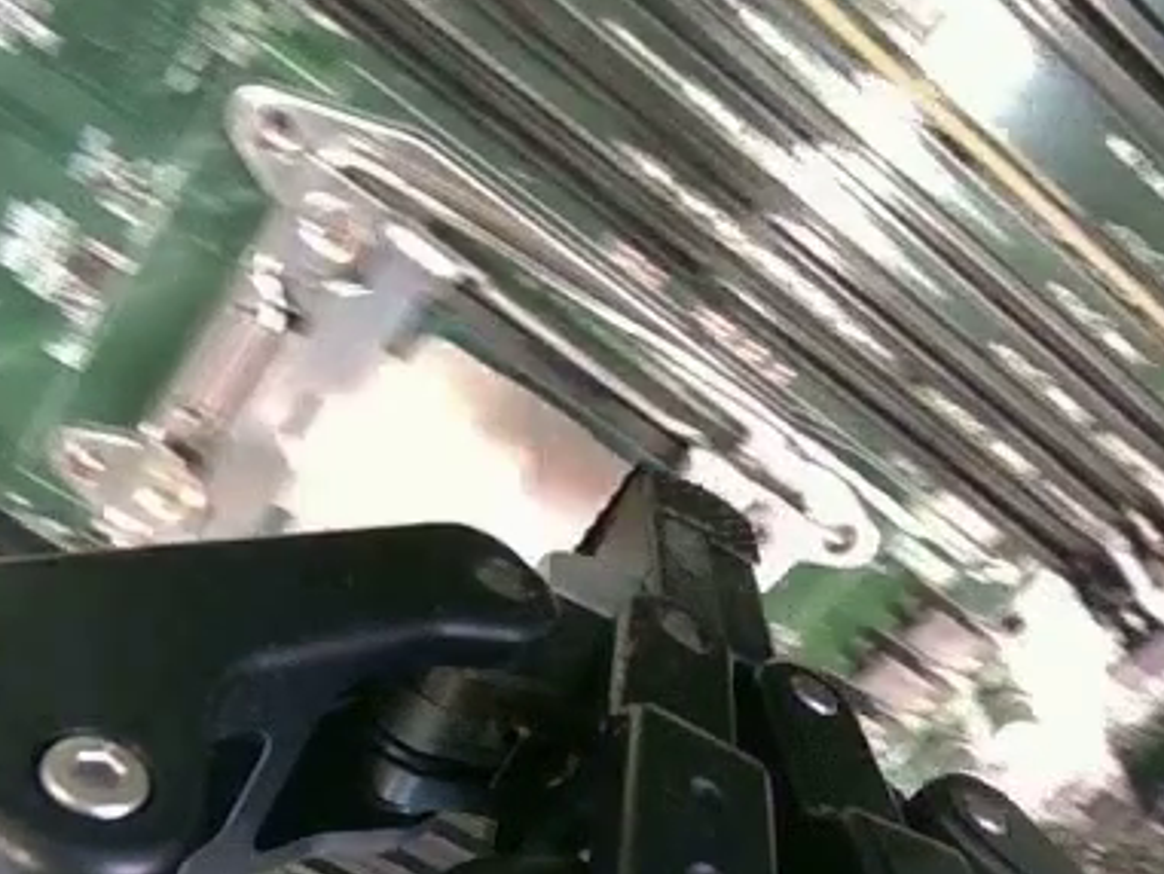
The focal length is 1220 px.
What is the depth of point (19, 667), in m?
0.078
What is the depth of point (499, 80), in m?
0.144
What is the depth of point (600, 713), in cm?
11.4
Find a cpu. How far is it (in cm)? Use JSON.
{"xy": [447, 447], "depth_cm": 16.5}
